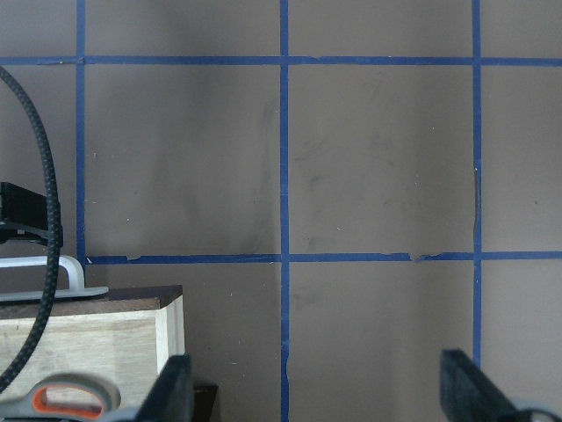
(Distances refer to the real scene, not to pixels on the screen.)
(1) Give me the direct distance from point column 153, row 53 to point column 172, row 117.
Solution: 7.9 centimeters
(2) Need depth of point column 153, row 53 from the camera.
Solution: 48.5 centimeters
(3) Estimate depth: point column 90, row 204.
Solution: 48.7 centimeters
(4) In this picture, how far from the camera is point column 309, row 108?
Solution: 49.3 centimeters
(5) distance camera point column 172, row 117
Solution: 48.8 centimeters
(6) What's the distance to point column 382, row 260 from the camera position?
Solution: 50.0 centimeters
